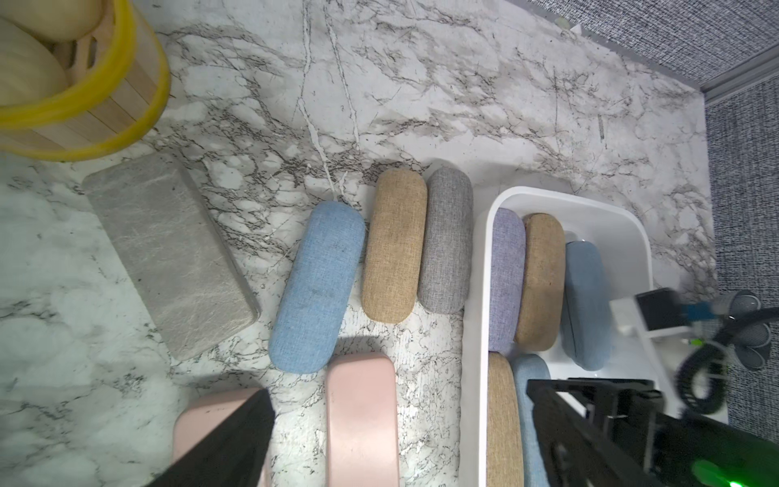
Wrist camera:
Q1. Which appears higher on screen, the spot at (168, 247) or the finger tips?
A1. the spot at (168, 247)

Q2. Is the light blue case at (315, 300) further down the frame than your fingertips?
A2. no

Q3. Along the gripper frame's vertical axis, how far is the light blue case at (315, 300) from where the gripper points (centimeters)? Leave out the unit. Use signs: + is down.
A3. 6.6

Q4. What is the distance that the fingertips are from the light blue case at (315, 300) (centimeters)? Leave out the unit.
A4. 17.4

